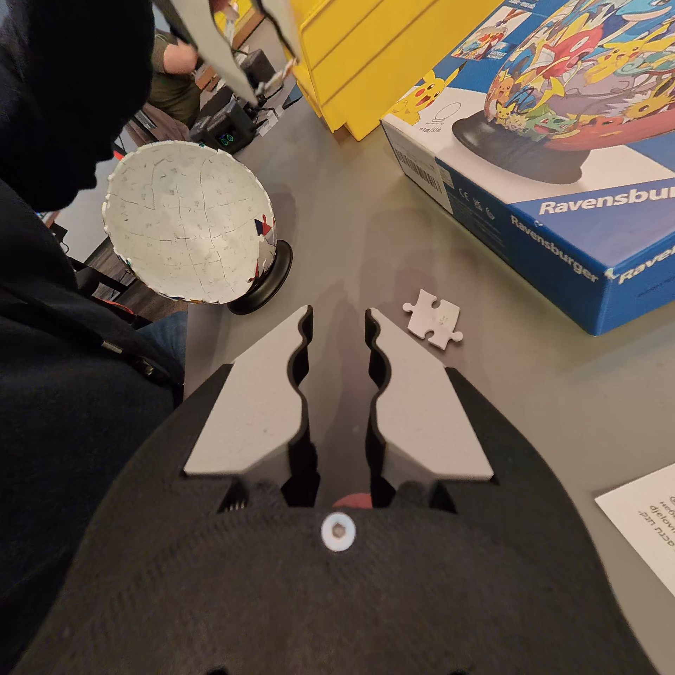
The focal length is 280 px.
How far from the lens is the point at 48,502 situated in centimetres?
17.2

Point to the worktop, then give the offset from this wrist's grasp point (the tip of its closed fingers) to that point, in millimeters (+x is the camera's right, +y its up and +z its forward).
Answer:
(365, 237), offset (22, 67, 79)

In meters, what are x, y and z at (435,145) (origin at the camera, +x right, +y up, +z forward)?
(0.055, 0.107, 0.158)

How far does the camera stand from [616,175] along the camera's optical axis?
3.85 inches

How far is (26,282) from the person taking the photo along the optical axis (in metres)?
0.213

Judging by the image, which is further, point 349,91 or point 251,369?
point 349,91

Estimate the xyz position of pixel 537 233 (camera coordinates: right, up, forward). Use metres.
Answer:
(0.077, 0.040, 0.109)

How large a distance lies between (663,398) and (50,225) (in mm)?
3445

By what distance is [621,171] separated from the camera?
0.320 feet

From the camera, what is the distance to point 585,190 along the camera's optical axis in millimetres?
102

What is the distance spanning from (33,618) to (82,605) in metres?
0.197

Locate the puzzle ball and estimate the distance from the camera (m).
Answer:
(182, 223), 0.289 m

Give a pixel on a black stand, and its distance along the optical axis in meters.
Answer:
[270, 277], 0.265 meters

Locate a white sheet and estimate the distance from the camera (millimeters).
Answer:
(643, 518), 94 millimeters

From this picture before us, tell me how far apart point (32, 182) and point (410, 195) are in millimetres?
425

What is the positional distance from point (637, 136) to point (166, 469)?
0.585 feet

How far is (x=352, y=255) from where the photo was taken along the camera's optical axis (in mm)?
231

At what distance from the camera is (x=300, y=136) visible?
404mm

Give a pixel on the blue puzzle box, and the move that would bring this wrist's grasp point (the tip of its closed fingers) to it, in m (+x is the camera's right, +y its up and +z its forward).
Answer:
(547, 226), offset (0.077, 0.026, -0.048)

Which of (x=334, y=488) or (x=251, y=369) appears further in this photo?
(x=334, y=488)

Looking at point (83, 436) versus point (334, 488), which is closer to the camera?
point (334, 488)

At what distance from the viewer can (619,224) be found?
91 millimetres
